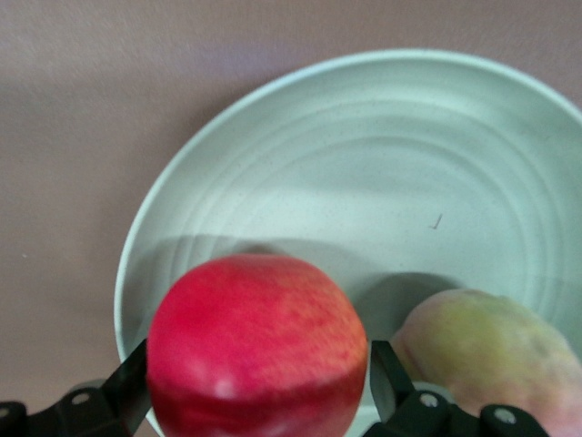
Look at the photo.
**Question:** Which way and how far, on each of its three axes, should the hand travel to reach the red fruit seen at (258, 346)? (in millimetres) Answer in JSON. Count right and up and forward as positive.
**Answer:** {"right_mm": 0, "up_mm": 27, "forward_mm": -53}

**Question:** Lateral shift needed to align the end effector with the mint green plate seen at (365, 172)? (in millimetres) Answer in JSON. Use signs: + is right.
**Answer:** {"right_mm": 42}

**Question:** Looking through the wrist camera, do I go up or down to face the mint green plate seen at (365, 172) head-on? Answer in JSON.
**Answer:** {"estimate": "up"}

**Question:** Depth estimate for the mint green plate seen at (365, 172), please. (in millimetres) Answer in JSON.
**Answer:** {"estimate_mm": 152}

